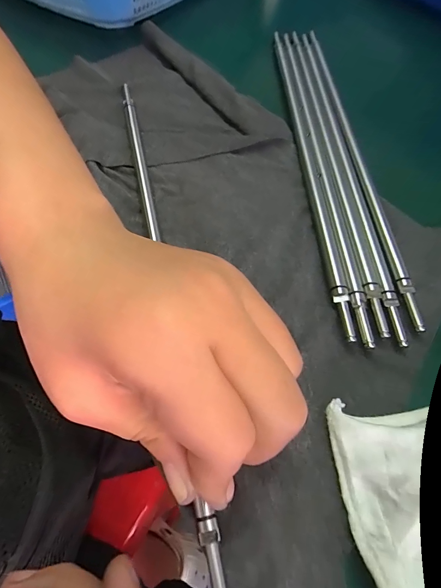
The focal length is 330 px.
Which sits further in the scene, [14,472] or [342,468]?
[14,472]

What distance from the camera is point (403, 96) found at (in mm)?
494

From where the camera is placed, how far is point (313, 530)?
4.53 inches

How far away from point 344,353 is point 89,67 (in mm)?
260

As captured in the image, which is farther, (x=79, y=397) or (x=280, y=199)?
(x=280, y=199)

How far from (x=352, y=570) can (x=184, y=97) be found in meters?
0.275

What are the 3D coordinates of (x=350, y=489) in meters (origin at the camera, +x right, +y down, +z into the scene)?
(0.047, 0.071, 0.119)

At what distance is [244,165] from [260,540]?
18.5 cm

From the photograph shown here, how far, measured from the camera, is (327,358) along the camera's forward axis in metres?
0.148

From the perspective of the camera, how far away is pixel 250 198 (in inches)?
7.49

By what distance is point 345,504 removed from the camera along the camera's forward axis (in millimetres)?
118

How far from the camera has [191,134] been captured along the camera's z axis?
0.698 feet

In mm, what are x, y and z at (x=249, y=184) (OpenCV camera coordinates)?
(17, -65, 195)

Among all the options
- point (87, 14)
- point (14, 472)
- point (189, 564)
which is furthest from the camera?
point (189, 564)

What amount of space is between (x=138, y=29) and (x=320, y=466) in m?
0.326

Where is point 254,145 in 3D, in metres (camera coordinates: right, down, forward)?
(0.021, -0.093, 0.205)

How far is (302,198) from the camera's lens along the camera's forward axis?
0.631 ft

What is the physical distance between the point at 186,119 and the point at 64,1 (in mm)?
158

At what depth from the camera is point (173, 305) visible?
87mm

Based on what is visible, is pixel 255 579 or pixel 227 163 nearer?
pixel 255 579

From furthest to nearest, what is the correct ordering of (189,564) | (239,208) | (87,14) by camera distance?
(189,564) > (87,14) > (239,208)

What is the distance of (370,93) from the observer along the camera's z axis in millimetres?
522
